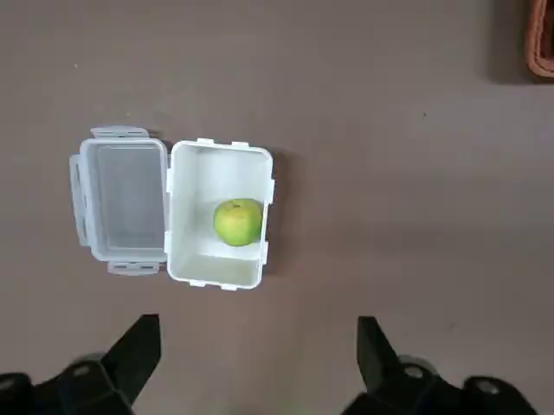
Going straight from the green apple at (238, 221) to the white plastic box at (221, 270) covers 121 millimeters.
